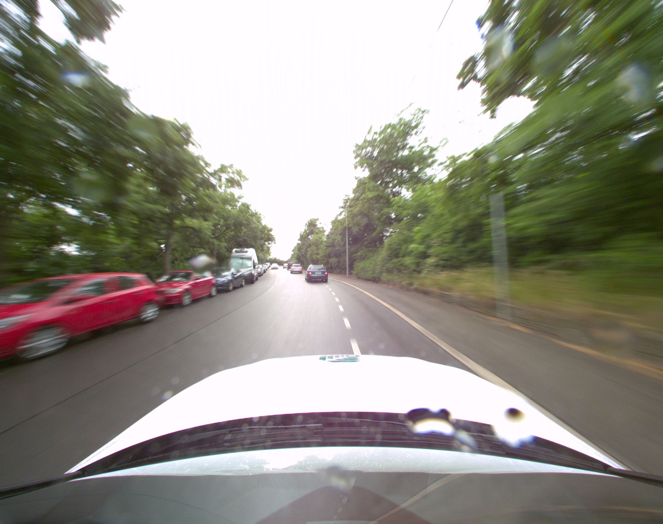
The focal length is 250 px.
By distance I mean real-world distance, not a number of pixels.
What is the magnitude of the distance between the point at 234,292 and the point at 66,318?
9.08 m

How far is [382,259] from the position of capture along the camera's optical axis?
1691 centimetres

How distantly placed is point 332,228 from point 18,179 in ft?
98.0

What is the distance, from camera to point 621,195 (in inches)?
221

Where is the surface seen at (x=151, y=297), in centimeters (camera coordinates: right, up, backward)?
(-535, -105, -718)

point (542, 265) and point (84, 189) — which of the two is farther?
point (84, 189)

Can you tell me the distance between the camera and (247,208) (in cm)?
2154

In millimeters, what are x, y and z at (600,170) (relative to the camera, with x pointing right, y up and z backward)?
(5262, 1758, -4929)

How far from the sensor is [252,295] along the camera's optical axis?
1228 cm

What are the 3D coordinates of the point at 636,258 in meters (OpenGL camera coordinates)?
(4.51, 0.04, -3.72)

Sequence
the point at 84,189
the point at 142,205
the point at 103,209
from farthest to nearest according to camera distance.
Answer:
the point at 142,205 > the point at 103,209 > the point at 84,189

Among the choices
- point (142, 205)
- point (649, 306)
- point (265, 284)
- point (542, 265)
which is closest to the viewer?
point (649, 306)

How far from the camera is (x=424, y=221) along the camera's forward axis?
14335 millimetres

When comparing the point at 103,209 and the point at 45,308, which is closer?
the point at 45,308

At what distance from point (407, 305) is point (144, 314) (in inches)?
309

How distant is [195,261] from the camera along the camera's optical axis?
103 ft

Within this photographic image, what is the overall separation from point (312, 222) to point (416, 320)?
47866 mm

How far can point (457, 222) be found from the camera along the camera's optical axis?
34.4ft

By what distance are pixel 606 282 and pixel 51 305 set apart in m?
10.4

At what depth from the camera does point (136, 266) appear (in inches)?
729

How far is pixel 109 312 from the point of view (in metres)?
5.78

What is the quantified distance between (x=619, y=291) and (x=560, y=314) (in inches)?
34.9

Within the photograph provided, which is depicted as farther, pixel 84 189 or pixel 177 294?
pixel 177 294
